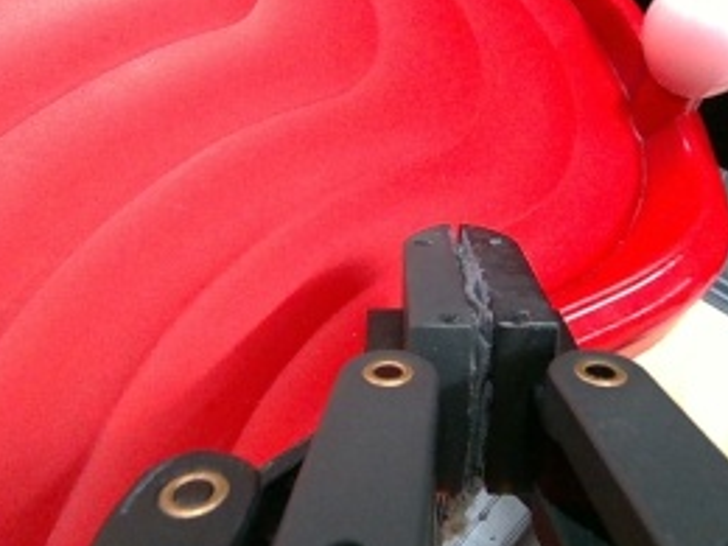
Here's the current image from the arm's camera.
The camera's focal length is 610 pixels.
Please compute the straight-line distance between the spot at pixel (x=625, y=270) and the pink ball at (x=709, y=29). No need to be exact. -> That's roughly 6cm.
Please tell me the depth of the pink ball at (x=709, y=29) as seen from the camera. No need to be exact. -> Approximately 14cm.
In terms of distance from the camera, does the spot at pixel (x=530, y=354) exceed the spot at pixel (x=399, y=130)? True or false? -> false
Which is the closer of the two, the spot at pixel (x=323, y=267) or the spot at pixel (x=424, y=71)? -> The spot at pixel (x=323, y=267).
How far off is the spot at pixel (x=625, y=270) from whoever took this picture? No need to be exact. -> Its depth is about 13cm.
Distance of the spot at pixel (x=270, y=203) from camera < 20cm? True or false? -> true
Tell me the distance from the camera to the spot at pixel (x=152, y=320). No need to be exact. -> 11cm or so.
Let me check the distance from the spot at pixel (x=424, y=71) to the spot at pixel (x=530, y=354). No need to be exact. -> Around 9cm, point to point.
